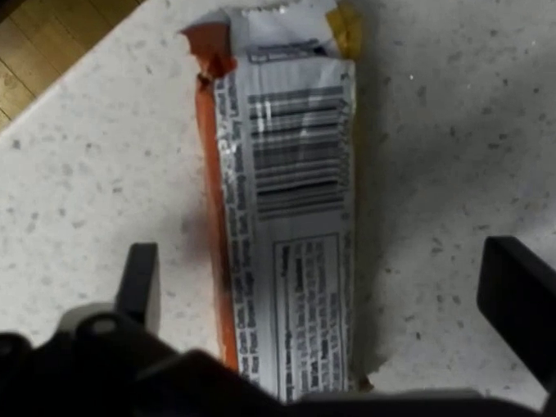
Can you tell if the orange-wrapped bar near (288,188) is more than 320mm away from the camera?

no

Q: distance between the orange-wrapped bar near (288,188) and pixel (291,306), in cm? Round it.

About 3cm apart.

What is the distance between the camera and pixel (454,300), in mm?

Maybe 201mm.

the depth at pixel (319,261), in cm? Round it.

Around 16cm.

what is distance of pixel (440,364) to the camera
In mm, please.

Around 207mm.

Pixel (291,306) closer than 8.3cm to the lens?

no

